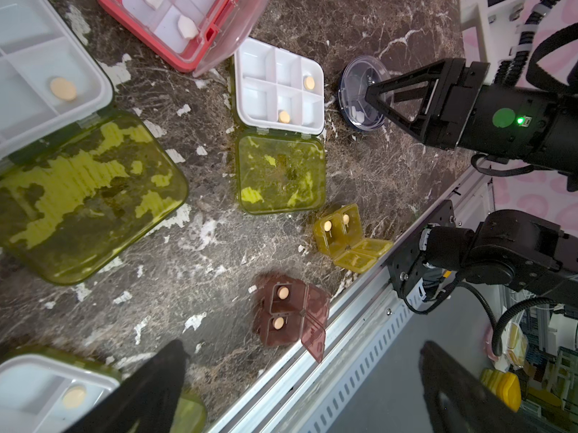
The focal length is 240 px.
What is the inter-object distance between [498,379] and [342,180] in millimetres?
639

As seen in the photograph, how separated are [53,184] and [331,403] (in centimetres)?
33.9

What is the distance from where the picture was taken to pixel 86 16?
15.9 centimetres

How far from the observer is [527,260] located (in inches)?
10.04

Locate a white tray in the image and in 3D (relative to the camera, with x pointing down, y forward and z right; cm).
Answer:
[280, 89], at (-10.4, 21.3, -0.7)

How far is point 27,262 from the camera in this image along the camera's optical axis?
0.151m

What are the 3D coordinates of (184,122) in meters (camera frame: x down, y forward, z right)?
(-0.068, 0.193, -0.081)

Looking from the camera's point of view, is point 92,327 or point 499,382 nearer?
point 92,327

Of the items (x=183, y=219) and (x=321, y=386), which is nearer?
(x=183, y=219)

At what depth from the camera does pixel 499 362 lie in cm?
58.6

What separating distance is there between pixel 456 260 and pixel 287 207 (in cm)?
26.5

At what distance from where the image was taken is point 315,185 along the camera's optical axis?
26.7 cm

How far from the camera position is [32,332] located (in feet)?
0.511

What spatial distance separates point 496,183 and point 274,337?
64.5 centimetres

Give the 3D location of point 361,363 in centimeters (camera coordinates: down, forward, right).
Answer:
(18.8, 32.7, 9.9)

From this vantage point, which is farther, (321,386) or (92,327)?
(321,386)

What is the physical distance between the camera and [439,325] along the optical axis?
1.471 ft

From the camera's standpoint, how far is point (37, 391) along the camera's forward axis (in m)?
0.147
